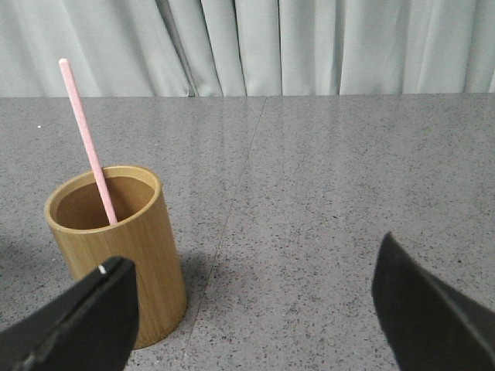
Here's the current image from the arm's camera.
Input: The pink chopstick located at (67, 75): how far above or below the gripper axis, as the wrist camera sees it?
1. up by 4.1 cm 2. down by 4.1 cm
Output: 1
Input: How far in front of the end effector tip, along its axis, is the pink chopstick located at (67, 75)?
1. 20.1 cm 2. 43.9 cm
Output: 1
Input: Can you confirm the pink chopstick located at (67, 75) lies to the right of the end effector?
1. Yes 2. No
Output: 2
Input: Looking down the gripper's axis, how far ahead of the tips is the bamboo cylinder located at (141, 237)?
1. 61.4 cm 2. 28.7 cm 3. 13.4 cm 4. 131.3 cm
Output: 3
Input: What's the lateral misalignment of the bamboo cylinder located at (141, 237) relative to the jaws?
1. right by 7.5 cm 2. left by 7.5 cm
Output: 2
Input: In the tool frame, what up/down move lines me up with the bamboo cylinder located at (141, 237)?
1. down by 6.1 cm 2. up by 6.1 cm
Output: 1
